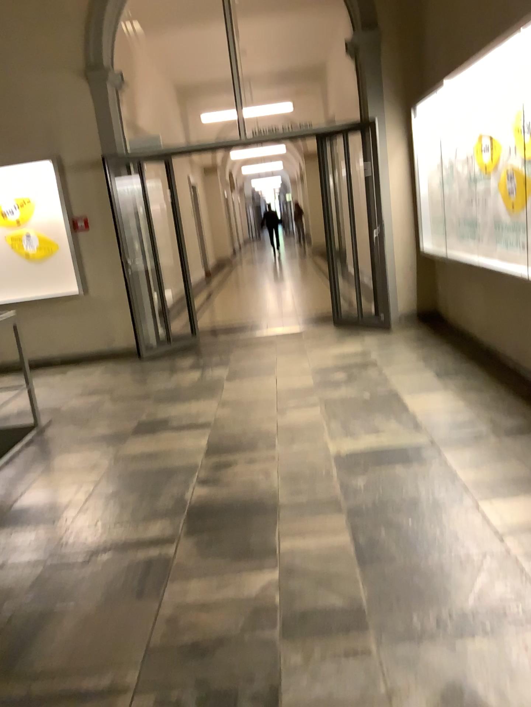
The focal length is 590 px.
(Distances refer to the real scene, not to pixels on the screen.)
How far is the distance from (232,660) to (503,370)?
326 centimetres

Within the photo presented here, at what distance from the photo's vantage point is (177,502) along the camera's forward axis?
9.94ft

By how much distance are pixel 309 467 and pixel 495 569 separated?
48.5 inches

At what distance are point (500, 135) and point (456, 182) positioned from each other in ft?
2.65

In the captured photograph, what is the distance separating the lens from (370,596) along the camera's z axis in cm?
211

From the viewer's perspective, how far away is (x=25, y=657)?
2041 mm

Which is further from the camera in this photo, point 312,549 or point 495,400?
point 495,400

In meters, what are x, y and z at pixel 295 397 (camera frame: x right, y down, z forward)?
(0.22, 0.35, 4.44)

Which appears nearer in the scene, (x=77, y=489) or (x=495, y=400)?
(x=77, y=489)

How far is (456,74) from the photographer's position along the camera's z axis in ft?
14.5

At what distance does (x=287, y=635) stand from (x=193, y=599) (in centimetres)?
43

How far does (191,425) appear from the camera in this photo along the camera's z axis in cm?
415

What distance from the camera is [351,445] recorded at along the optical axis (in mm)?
3482

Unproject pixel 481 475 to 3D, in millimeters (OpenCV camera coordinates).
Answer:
(1062, 612, 2930)

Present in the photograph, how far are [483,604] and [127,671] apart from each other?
3.95 feet

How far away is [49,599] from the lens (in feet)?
7.70

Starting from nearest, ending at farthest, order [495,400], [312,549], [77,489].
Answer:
[312,549] → [77,489] → [495,400]

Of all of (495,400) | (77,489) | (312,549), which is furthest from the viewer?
(495,400)

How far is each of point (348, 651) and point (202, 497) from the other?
1.34m

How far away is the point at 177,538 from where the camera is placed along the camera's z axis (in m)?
2.68

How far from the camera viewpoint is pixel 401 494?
9.27ft

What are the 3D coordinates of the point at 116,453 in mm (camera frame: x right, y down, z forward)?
(-969, 655, 3816)
